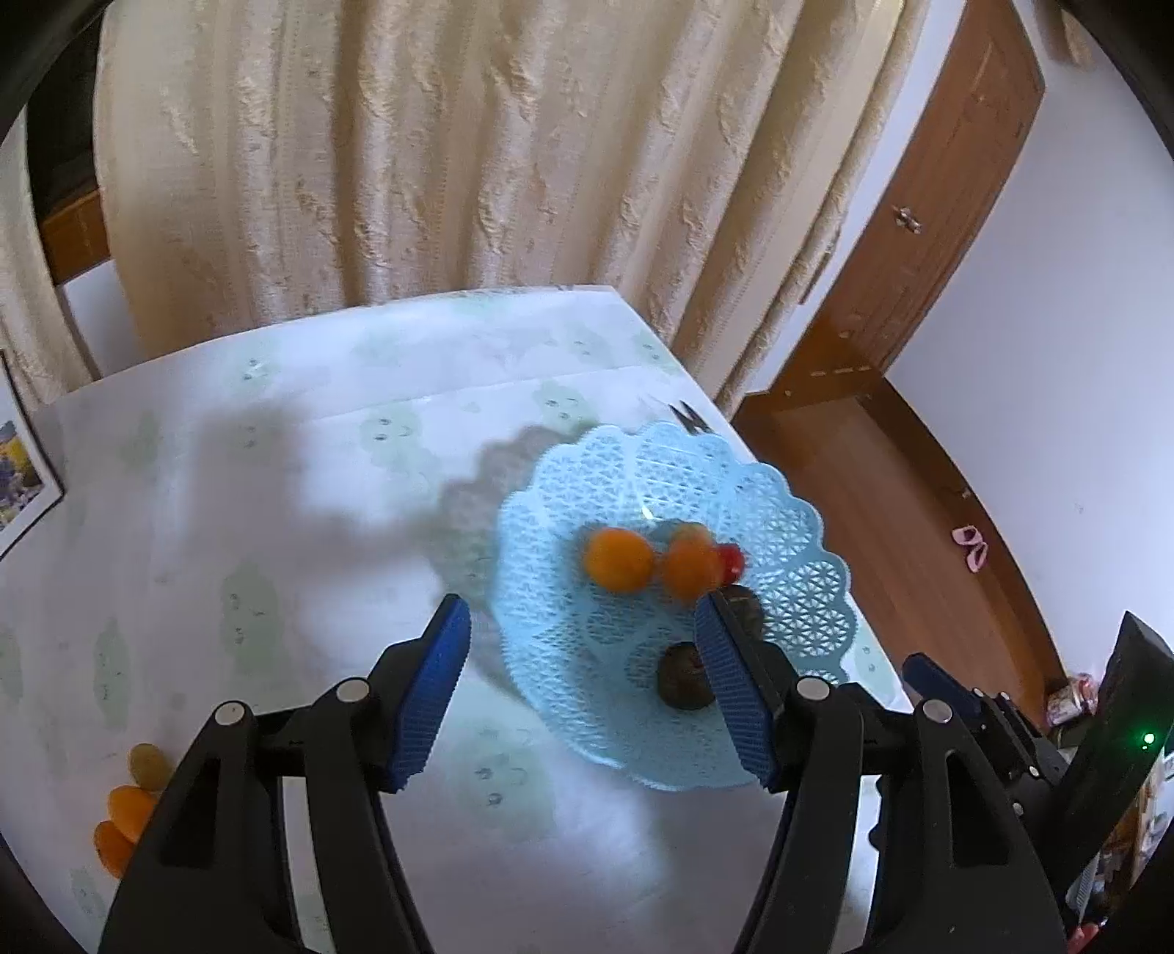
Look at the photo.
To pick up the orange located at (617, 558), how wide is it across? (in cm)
I'd say 4.1 cm.
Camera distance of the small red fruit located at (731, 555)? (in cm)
It's 27.1 cm away.
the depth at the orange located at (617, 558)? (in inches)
9.8 in, roughly.
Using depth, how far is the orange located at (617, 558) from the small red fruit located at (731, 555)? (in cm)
Estimated: 7.8 cm.
